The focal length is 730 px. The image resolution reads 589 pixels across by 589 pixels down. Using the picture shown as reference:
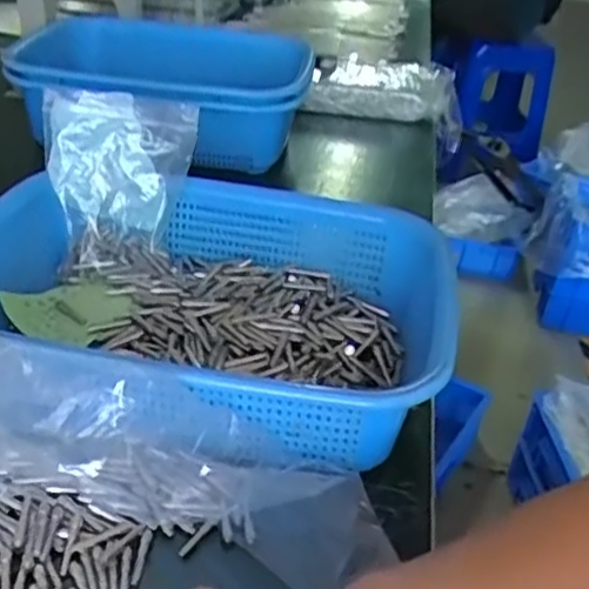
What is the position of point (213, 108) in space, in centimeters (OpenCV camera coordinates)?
(-7.4, -17.0, 67.2)

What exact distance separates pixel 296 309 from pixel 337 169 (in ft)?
1.084

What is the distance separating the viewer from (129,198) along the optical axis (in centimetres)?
50.0

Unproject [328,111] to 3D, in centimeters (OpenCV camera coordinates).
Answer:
(4.2, -22.7, 91.4)

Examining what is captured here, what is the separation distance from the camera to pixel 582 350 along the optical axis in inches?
77.06

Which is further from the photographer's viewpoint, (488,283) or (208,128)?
(488,283)

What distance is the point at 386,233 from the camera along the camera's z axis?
1.627ft

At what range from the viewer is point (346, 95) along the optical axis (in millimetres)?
908

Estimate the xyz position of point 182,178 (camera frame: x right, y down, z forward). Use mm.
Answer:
(-78, -81, 511)

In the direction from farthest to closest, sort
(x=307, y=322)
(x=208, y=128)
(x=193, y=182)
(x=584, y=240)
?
1. (x=584, y=240)
2. (x=208, y=128)
3. (x=193, y=182)
4. (x=307, y=322)

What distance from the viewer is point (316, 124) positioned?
36.16 inches

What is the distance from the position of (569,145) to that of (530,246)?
677 millimetres

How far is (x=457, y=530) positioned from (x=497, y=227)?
1284 millimetres

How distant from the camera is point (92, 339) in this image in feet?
1.505

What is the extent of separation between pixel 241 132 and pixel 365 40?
0.626 meters

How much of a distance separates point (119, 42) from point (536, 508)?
673 millimetres

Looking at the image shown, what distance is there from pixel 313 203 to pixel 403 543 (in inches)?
9.46

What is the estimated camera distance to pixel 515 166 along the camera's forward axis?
2.387 metres

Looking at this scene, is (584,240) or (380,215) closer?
(380,215)

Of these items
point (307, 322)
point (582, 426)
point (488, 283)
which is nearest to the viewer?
point (307, 322)

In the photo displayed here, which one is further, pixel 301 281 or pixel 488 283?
pixel 488 283

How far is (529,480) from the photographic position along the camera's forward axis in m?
1.315

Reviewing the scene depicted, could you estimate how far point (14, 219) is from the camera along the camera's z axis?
0.487 metres
